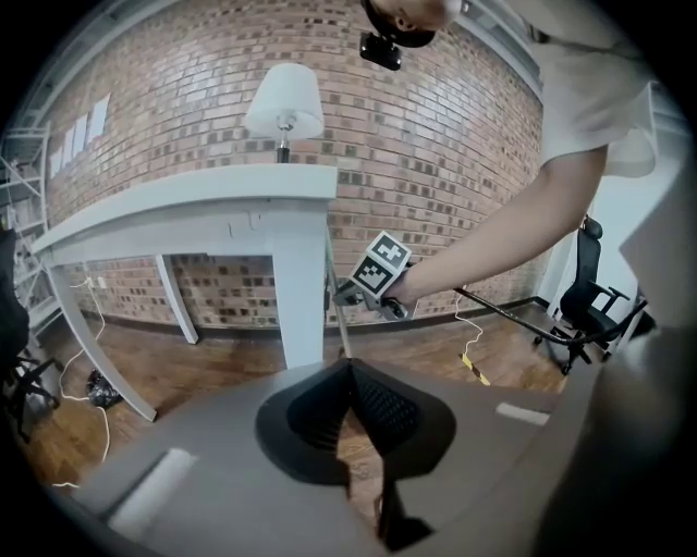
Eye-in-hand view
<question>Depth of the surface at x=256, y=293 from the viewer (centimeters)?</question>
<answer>The surface at x=256, y=293 sits about 76.0cm away.</answer>
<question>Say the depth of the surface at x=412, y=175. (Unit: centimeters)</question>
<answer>67.7cm or so.</answer>
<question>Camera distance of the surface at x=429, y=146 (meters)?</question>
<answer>Estimated at 0.627m.</answer>
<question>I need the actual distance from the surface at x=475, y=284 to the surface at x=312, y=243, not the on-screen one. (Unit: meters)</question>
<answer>Looks like 1.372m.</answer>
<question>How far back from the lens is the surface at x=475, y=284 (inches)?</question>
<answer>It's about 41.9in away.</answer>
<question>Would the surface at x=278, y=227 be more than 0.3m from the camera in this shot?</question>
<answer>no</answer>
